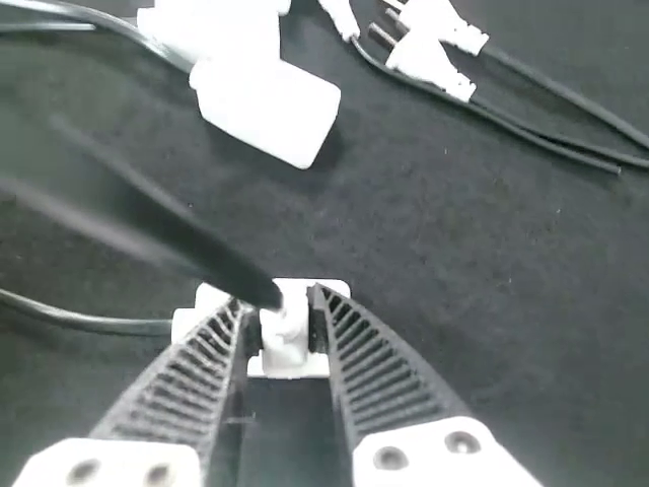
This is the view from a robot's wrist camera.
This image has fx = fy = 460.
Q1. I want to know how far the point at column 445, row 472 is from the white plug near column 285, row 340. Measure in centimetres.
A1. 5.7

Q2. From where the camera sits, does the white plug near column 285, row 340 lie nearer than the point at column 119, row 147?
A2. yes

Q3. In terms of distance from the camera, does the point at column 445, row 472 exceed the point at column 296, row 56?
A3. no

Q4. Report the depth value at the point at column 552, row 312. Measure in centimetres.
A4. 17.3

Q5. Guess how far the point at column 52, row 432 is from the lens. Measure in centimetres.
A5. 14.6

